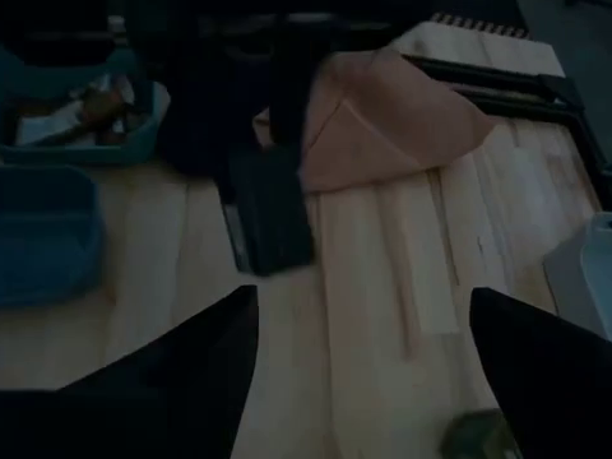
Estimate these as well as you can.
(1) What is the Euclidean distance between pixel (329,117) and pixel (601,165)? (in metres)
Solution: 0.396 metres
(2) Tell me which of pixel (56,199) and pixel (329,117) is more distant from the lens.
Solution: pixel (329,117)
(3) Which is closer to where the photo was taken from, pixel (398,413) or pixel (601,165)?
Solution: pixel (398,413)
(4) Which one's further back, pixel (247,158) or pixel (400,380)?
Solution: pixel (400,380)
(5) Would pixel (153,246) be more than 0.51 metres from the camera in this shot?
Solution: no
(6) Say how far pixel (153,246) is from pixel (398,413). (in metres)
Solution: 0.269 metres
(7) Find the real distance, not the image one, between pixel (56,199) and pixel (247,158). (in metres)
Solution: 0.266 metres
